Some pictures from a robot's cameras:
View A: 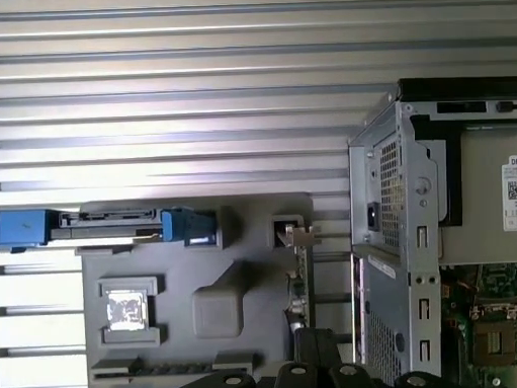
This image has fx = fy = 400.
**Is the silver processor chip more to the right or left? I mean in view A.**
Left.

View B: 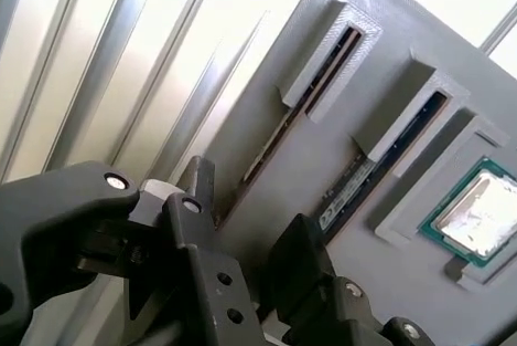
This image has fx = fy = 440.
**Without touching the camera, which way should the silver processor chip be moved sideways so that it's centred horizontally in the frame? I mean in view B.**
Left.

